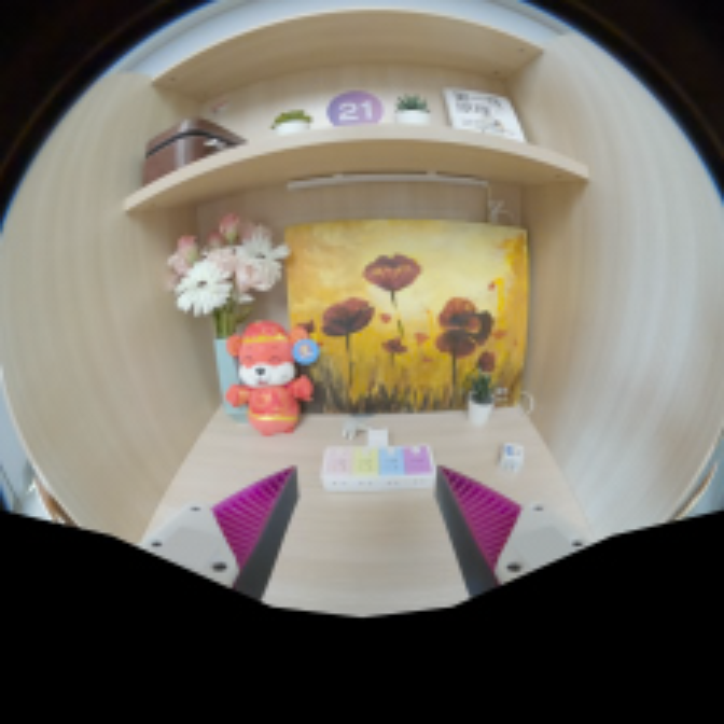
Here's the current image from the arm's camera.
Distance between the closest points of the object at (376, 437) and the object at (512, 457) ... 209 millimeters
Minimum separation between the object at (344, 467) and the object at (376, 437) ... 21 millimeters
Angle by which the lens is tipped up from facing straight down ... 63 degrees
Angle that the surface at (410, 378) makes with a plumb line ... 12 degrees
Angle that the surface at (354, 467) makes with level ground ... 1 degree
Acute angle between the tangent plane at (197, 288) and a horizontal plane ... 36 degrees
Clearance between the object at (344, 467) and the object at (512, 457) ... 131 millimeters
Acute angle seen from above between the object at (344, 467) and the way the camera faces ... 87 degrees
